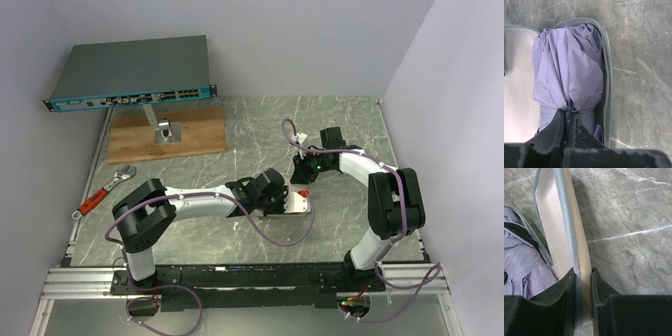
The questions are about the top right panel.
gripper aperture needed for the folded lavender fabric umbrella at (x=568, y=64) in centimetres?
5.8 centimetres
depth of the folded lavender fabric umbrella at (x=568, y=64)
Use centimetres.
13.5 centimetres
